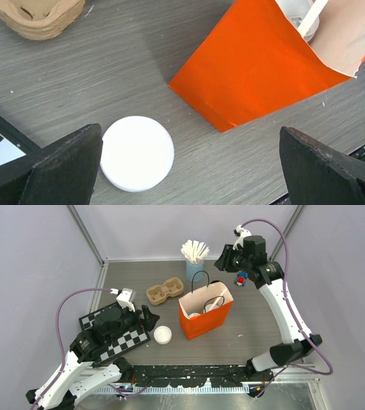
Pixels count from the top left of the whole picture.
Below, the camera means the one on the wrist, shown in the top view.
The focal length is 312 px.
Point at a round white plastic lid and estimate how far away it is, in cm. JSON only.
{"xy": [136, 153], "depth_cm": 38.5}
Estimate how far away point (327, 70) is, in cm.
24.3
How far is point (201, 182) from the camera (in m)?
0.444
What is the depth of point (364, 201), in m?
0.076
